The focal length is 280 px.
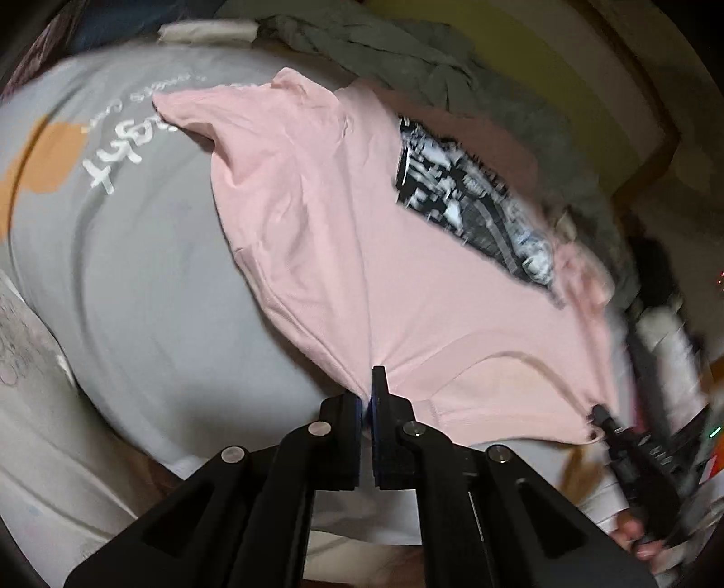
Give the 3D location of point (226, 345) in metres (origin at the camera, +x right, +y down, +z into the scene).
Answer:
(-0.053, 0.017, 0.101)

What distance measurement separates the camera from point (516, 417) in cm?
15.5

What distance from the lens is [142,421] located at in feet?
0.23

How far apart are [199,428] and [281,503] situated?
5.2 cm

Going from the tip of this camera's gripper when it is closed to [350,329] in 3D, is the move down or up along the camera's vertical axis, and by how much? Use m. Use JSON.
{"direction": "up", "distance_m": 0.022}

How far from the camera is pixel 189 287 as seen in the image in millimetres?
103

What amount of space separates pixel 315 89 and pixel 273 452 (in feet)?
0.88

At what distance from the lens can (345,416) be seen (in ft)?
0.28

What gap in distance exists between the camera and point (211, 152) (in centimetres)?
14.2

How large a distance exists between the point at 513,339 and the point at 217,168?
239 millimetres

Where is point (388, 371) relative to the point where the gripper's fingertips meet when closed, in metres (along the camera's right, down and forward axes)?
(0.014, 0.000, 0.004)

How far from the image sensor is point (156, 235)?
0.10 m

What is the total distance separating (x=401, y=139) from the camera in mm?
299

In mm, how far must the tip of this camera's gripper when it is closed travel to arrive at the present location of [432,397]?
42

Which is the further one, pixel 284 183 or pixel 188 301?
pixel 284 183

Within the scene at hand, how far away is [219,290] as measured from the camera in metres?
0.11

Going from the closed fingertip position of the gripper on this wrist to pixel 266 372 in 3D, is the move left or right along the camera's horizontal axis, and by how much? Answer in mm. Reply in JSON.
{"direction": "left", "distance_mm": 37}

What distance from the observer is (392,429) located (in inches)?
3.17

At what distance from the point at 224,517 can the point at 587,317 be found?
424mm

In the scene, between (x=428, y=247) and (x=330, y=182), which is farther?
(x=428, y=247)

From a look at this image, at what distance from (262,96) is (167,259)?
176mm

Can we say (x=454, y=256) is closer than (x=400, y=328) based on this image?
No

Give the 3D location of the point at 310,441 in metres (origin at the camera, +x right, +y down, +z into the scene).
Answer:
(-0.014, 0.039, 0.070)

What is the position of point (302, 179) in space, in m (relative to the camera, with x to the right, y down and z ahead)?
(-0.036, -0.076, 0.157)

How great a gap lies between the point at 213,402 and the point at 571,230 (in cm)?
58.5

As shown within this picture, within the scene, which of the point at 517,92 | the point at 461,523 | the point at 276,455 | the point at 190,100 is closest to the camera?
the point at 461,523

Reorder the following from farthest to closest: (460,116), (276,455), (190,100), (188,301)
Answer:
1. (460,116)
2. (190,100)
3. (188,301)
4. (276,455)
